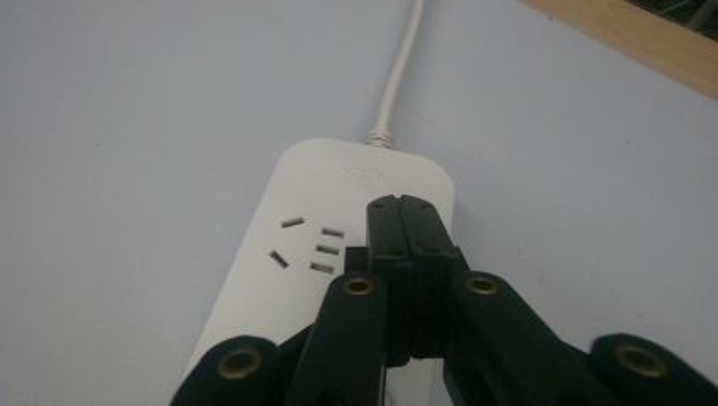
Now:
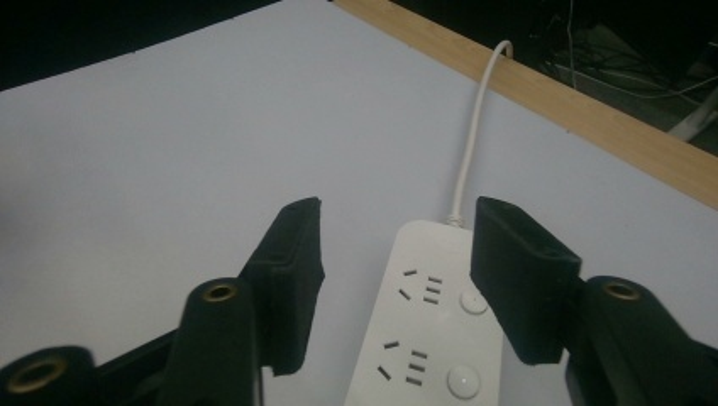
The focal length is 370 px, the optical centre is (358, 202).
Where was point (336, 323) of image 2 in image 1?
[192, 304]
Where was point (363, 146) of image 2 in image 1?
[263, 44]
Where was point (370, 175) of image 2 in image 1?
[269, 83]
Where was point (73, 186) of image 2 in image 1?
out of view
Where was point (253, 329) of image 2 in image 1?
on the gripper
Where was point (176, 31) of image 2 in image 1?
out of view
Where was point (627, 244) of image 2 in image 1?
[625, 167]
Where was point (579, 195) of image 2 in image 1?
[562, 103]
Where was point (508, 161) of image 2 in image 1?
[467, 60]
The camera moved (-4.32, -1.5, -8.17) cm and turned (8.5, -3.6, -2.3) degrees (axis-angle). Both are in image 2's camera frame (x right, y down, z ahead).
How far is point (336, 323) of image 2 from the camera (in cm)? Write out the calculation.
Same point in image 1: (192, 304)
Lens distortion: small
Without the rotation = (192, 304) rotated by (-8.5, 3.6, 2.3) degrees = (206, 356)
Parallax in x = 206 - 336 = -130 px
Pixels from centre = 206 - 358 = -152 px
Depth = (focal length * move right - pixels from centre * move ahead) / parallax = (370 * (-4.32) - (-152) * (-8.17)) / (-130) = (-1598.4 - 1241.84) / (-130) = -2840.24 / (-130) = 21.8 cm
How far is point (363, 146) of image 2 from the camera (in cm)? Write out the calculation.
Same point in image 1: (263, 44)
Lens distortion: small
Without the rotation = (263, 44) rotated by (-8.5, 3.6, 2.3) degrees = (296, 104)
Parallax in x = 296 - 363 = -67 px
Pixels from centre = 296 - 358 = -62 px
Depth = (focal length * move right - pixels from centre * move ahead) / parallax = (370 * (-4.32) - (-62) * (-8.17)) / (-67) = (-1598.4 - 506.54) / (-67) = -2104.94 / (-67) = 31.4 cm
